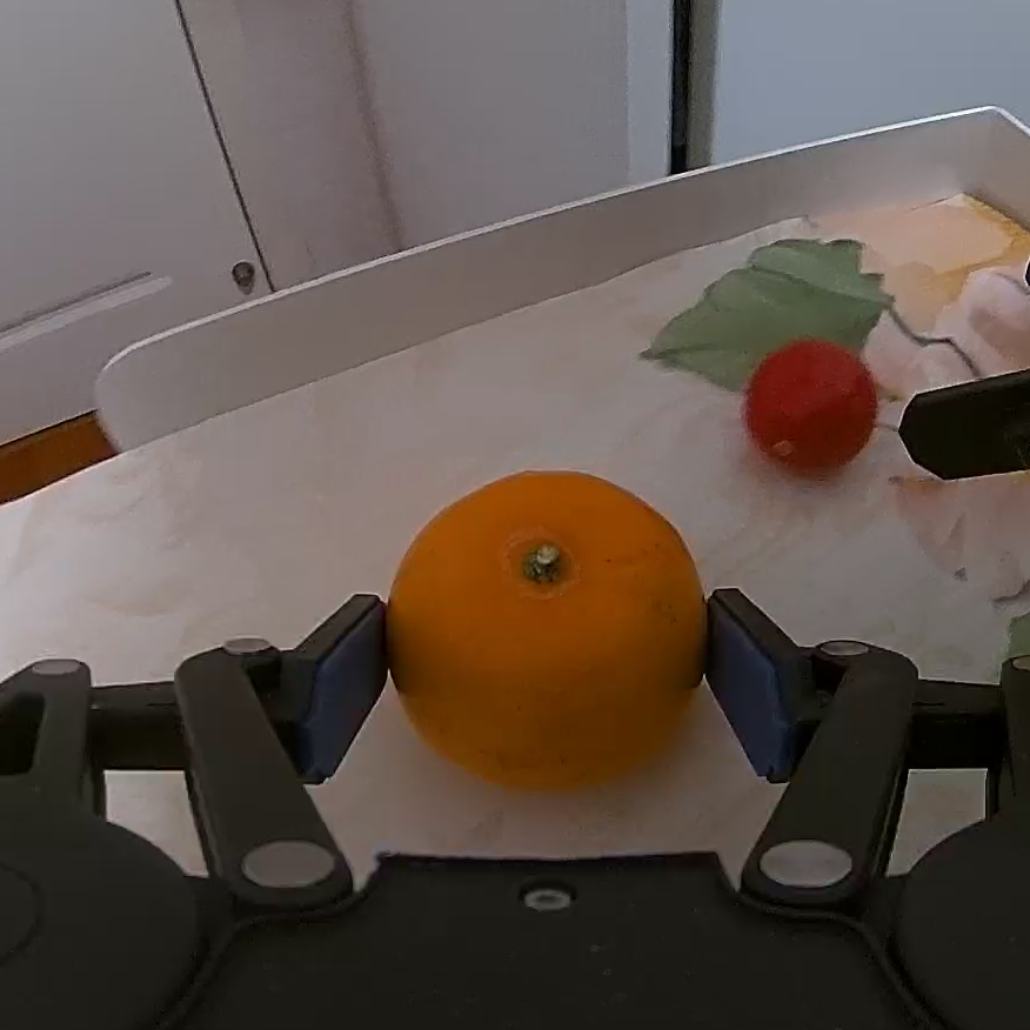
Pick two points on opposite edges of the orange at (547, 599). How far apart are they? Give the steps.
Actual span ≈ 5.4 cm
Opposite edges: (547, 472), (547, 793)
Span in pixels = 793 - 472 = 321 px
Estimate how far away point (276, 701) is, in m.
0.105
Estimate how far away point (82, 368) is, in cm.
121.3
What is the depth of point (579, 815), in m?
0.156
